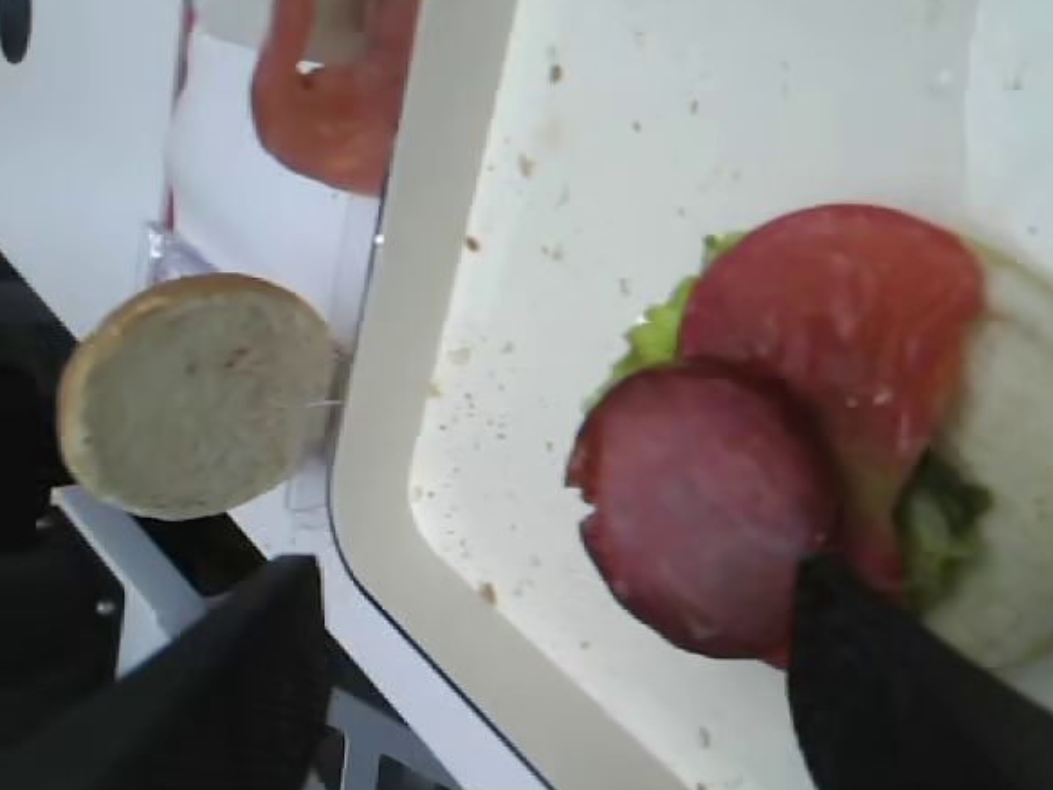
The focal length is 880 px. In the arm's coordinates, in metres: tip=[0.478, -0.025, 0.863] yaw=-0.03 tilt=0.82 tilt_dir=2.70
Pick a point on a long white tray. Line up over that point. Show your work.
Long white tray: at (413, 428)
Where the gripper would land: (756, 553)
Gap right in the image ≈ -0.142 m
Gap up in the image ≈ 0.006 m
Image right, in the arm's axes = (cos(yaw), sin(yaw)) = (cos(-0.03), sin(-0.03)) = (1.000, -0.030)
Image up, in the arm's axes = (-sin(yaw), cos(yaw)) = (0.030, 1.000)
Move = gap right · image right + gap up · image up = -0.142 · (1.000, -0.030) + 0.006 · (0.030, 1.000) = (-0.142, 0.010) m
Goal = tip + move = (0.478, -0.025) + (-0.142, 0.010) = (0.336, -0.015) m
Length of the move = √((-0.142)² + 0.010²) = 0.142 m
Already lined up (within 0.02 m)? 0.142 ≥ 0.02, so no
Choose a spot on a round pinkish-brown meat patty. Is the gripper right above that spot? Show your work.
Round pinkish-brown meat patty: at (704, 505)
Where the gripper would land: (756, 553)
Gap right in the image ≈ -0.010 m
Gap up in the image ≈ 0.008 m
Image right, in the arm's axes = (cos(yaw), sin(yaw)) = (cos(-0.03), sin(-0.03)) = (1.000, -0.030)
Image up, in the arm's axes = (-sin(yaw), cos(yaw)) = (0.030, 1.000)
Move = gap right · image right + gap up · image up = -0.010 · (1.000, -0.030) + 0.008 · (0.030, 1.000) = (-0.010, 0.008) m
Goal = tip + move = (0.478, -0.025) + (-0.010, 0.008) = (0.468, -0.017) m
Length of the move = √((-0.010)² + 0.008²) = 0.013 m
Lined up (within 0.02 m)? 0.013 < 0.02, so yes
